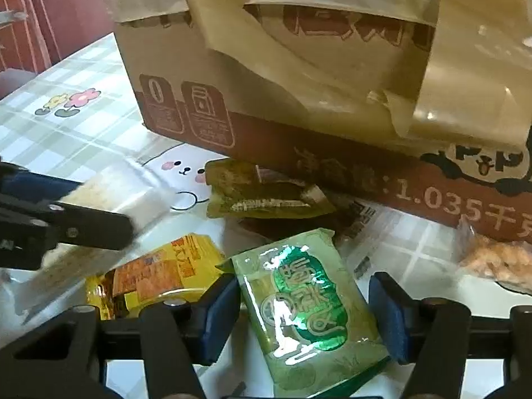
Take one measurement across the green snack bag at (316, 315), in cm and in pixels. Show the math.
Actual size ~ 3.4 cm
Endpoints: (257, 335), (364, 300)
Apparent size = sqrt((364 - 257)**2 + (335 - 300)**2) = 113 px
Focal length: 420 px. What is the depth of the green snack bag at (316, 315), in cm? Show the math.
Distance = focal length * actual size / apparent size = 420 * 3.4 / 113 = 12.6 cm
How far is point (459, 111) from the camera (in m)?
0.088
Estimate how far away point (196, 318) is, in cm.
9.5
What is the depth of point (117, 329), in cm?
8.4
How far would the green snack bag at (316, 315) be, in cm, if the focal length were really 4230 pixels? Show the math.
Distance = focal length * actual size / apparent size = 4230 * 3.4 / 113 = 127.3 cm
